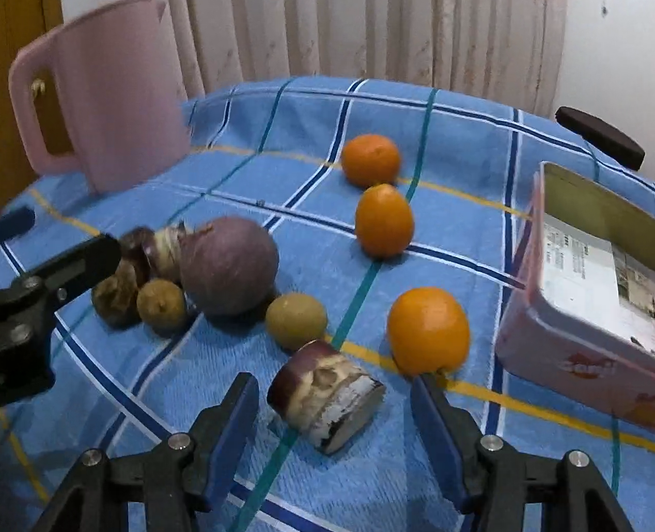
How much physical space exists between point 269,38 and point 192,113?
0.62 meters

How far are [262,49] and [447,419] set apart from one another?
1.03 metres

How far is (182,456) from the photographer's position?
59 mm

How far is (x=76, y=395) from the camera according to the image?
0.12 m

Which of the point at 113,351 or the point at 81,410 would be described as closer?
the point at 81,410

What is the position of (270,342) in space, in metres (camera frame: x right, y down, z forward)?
(-0.027, 0.035, 0.144)

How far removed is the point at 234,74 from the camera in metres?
0.79

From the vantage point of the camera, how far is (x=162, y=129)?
28.7 cm

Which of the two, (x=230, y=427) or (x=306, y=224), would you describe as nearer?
(x=230, y=427)

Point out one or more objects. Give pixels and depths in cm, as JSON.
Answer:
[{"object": "blue checked tablecloth", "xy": [433, 510], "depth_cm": 8.4}, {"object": "cut purple-skinned chunk", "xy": [327, 402], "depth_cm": 8.8}]

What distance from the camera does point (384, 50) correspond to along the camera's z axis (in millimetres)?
984

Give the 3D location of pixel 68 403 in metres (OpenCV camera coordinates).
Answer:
(-0.140, 0.069, 0.116)

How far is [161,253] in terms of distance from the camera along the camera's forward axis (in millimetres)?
159

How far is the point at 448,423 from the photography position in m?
0.07

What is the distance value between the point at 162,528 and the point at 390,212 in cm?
16.3

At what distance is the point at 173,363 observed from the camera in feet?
0.45

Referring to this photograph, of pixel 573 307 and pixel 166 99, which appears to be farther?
pixel 166 99

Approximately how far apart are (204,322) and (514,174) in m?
0.25
